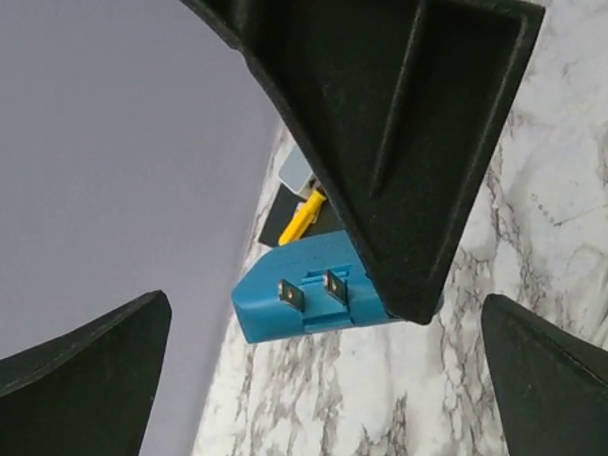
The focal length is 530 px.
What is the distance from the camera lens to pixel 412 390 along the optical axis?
18.35 inches

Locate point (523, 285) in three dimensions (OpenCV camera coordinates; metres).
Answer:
(0.181, 0.048, 0.418)

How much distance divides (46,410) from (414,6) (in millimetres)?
107

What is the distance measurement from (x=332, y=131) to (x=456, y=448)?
1.206 ft

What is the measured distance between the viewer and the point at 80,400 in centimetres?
10.4

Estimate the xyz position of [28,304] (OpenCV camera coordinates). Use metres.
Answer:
(-0.299, 0.084, 0.597)

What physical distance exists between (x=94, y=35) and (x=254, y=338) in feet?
2.025

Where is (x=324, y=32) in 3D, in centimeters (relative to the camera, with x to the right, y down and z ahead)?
(0.5, -4.6, 12.5)

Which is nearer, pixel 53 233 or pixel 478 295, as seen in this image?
pixel 478 295

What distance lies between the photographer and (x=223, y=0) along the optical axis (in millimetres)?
124

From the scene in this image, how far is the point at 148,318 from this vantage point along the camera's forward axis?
138 millimetres

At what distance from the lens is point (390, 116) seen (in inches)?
4.85

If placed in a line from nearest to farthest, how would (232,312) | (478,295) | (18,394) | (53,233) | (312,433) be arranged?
1. (18,394)
2. (478,295)
3. (312,433)
4. (53,233)
5. (232,312)

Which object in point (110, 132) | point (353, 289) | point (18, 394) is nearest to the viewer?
point (18, 394)

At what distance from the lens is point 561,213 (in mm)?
414

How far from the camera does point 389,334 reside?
0.510 metres

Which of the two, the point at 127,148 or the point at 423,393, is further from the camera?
the point at 127,148

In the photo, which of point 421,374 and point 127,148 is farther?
point 127,148

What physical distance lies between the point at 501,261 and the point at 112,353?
0.388 meters

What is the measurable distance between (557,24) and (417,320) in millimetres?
457

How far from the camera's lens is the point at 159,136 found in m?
0.707

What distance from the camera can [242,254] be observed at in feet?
2.538

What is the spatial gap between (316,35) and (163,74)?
2.100 ft
